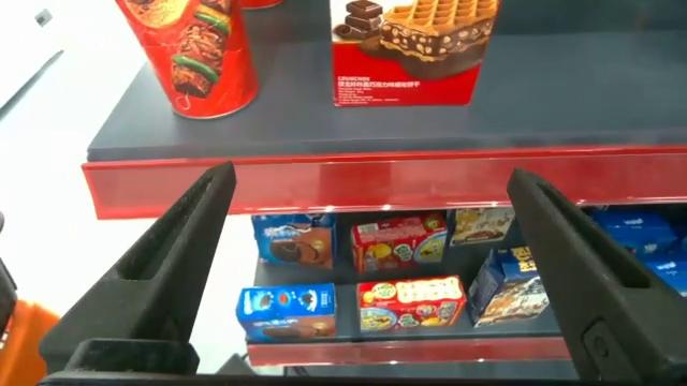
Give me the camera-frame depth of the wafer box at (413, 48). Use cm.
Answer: 21.4 cm
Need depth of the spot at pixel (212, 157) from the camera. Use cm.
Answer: 22.7 cm
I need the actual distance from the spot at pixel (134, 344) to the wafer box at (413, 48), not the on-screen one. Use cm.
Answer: 20.8 cm
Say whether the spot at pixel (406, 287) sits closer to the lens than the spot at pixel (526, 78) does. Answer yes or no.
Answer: no
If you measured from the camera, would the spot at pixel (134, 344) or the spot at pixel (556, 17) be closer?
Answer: the spot at pixel (134, 344)
